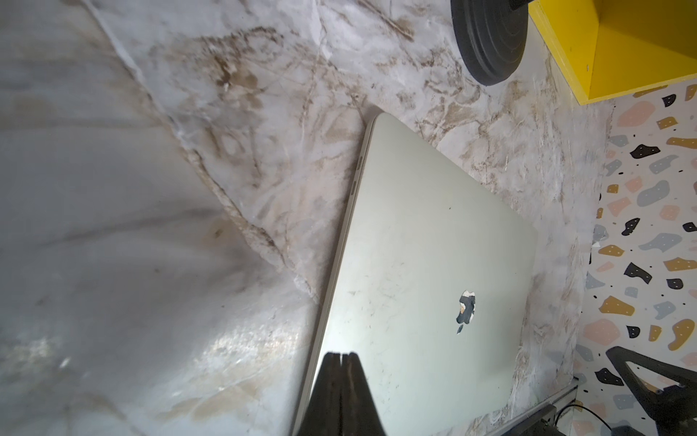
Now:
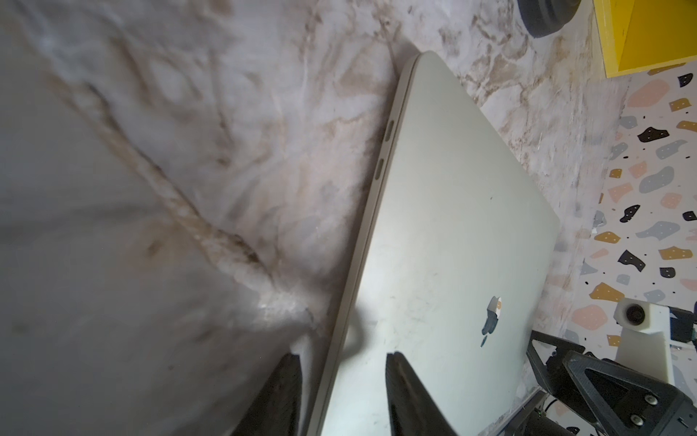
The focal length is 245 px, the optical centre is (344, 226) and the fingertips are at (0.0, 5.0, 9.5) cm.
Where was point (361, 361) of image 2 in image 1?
[343, 320]
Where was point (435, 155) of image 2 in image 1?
[396, 177]
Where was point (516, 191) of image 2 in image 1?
[478, 204]
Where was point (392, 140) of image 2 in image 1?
[361, 169]
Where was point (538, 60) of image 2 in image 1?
[493, 101]
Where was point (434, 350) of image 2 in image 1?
[408, 325]
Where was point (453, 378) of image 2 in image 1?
[431, 355]
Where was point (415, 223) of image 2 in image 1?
[383, 224]
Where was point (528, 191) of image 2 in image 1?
[492, 204]
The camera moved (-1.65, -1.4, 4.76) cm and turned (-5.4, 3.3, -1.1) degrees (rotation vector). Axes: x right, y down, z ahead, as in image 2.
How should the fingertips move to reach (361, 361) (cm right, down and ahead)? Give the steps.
In image 1: (343, 320)
Lens distortion: small
Corrected for the turn = (343, 320) rotated by (5.4, -3.3, 1.1) degrees = (328, 294)
Parallax in y = 294 − 361 = -67 px
Pixels from centre = 294 − 226 = 68 px
Depth = (focal length × move down − pixels from centre × move ahead) ÷ parallax = (245 × (-1.4) − 68 × 4.76) ÷ (-67) = (-343 − 323.68) ÷ (-67) = -666.68 ÷ (-67) = 10.0 cm
Right of the camera ≈ 0.7 cm
Down from the camera ≈ 5.1 cm
From the fingertips = (right, down, depth) − fingertips = (0.7, 5.1, 10.0) − (0.0, 5.0, 9.5) = (0.7, 0.1, 0.5) cm
Would the fingertips close on that exact spot? yes
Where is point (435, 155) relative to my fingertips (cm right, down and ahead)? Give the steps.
In image 1: (396, 177)
Lens distortion: small
Corrected for the turn = (396, 177) rotated by (5.4, -3.3, 1.1) degrees = (384, 154)
Parallax in x = 384 − 435 = -51 px
Pixels from centre = 384 − 344 = 40 px
Depth = (focal length × move right − pixels from centre × move ahead) ÷ parallax = (245 × (-1.65) − 40 × 4.76) ÷ (-51) = (-404.25 − 190.4) ÷ (-51) = -594.65 ÷ (-51) = 11.7 cm
Right of the camera ≈ 4.4 cm
Down from the camera ≈ -3.1 cm
From the fingertips = (right, down, depth) − fingertips = (4.4, -3.1, 11.7) − (0.0, 5.0, 9.5) = (4.4, -8.1, 2.2) cm
Would the fingertips close on that exact spot? no
